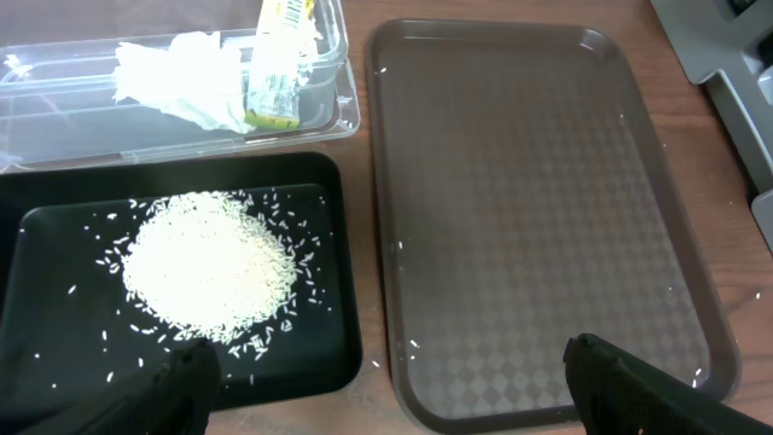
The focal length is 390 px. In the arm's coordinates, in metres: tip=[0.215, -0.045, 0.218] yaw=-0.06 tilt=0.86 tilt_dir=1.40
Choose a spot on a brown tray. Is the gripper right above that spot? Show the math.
Brown tray: pixel (540, 253)
Spot straight below the gripper: (348, 374)
Offset right in the image: about 0.172 m
Offset up in the image: about 0.107 m
Image right, in the arm's axes = (cos(yaw), sin(yaw)) = (cos(-0.06), sin(-0.06)) = (0.998, -0.060)
Image up, in the arm's axes = (-sin(yaw), cos(yaw)) = (0.060, 0.998)
Move = offset right * image right + offset up * image up = 0.172 * (0.998, -0.060) + 0.107 * (0.060, 0.998) = (0.178, 0.096) m
Target = tip + move = (0.215, -0.045) + (0.178, 0.096) = (0.393, 0.051) m
Length of the move = sqrt(0.178^2 + 0.096^2) = 0.202 m
Lined up (within 0.02 m)? 0.202 >= 0.02, so no
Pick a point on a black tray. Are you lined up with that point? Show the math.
Black tray: pixel (54, 320)
Spot straight below the gripper: (348, 374)
Offset right in the image: about -0.222 m
Offset up in the image: about 0.034 m
Image right, in the arm's axes = (cos(yaw), sin(yaw)) = (cos(-0.06), sin(-0.06)) = (0.998, -0.060)
Image up, in the arm's axes = (-sin(yaw), cos(yaw)) = (0.060, 0.998)
Move = offset right * image right + offset up * image up = -0.222 * (0.998, -0.060) + 0.034 * (0.060, 0.998) = (-0.220, 0.047) m
Target = tip + move = (0.215, -0.045) + (-0.220, 0.047) = (-0.005, 0.002) m
Length of the move = sqrt((-0.220)^2 + 0.047^2) = 0.225 m
Lined up (within 0.02 m)? 0.225 >= 0.02, so no
